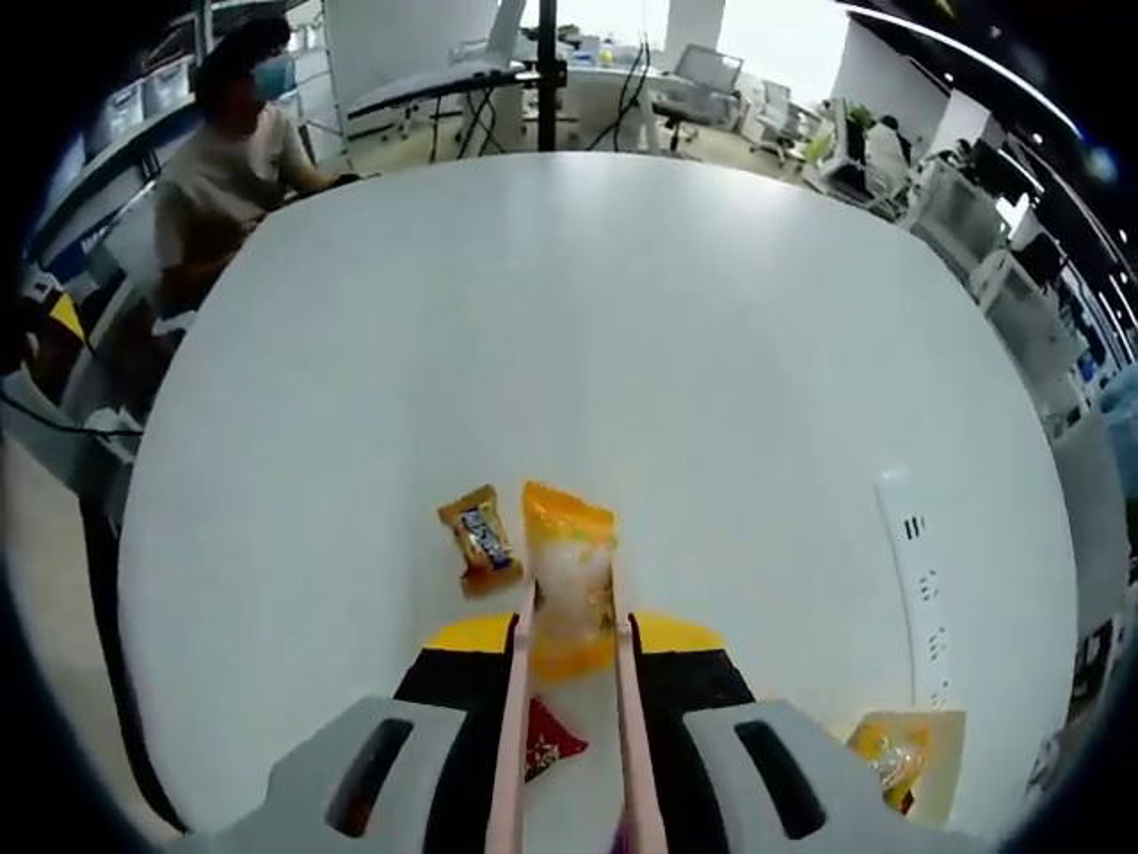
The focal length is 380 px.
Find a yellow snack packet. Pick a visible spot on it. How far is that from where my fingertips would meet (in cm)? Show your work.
Where the fingertips would meet: at (607, 592), depth ~ 12.8 cm
Yellow snack packet: at (571, 534), depth ~ 13.7 cm
Forward = object depth - fingertip depth = 13.7 - 12.8 = 0.9 cm
Right of the fingertips ~ -1.3 cm
Down from the fingertips ~ -2.0 cm
Distance = sqrt(forward**2 + right**2 + down**2) = sqrt(0.9**2 + (-1.3)**2 + (-2.0)**2) = 2.5 cm
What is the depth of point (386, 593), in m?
0.142
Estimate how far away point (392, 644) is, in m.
0.131
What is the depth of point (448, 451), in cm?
17.6
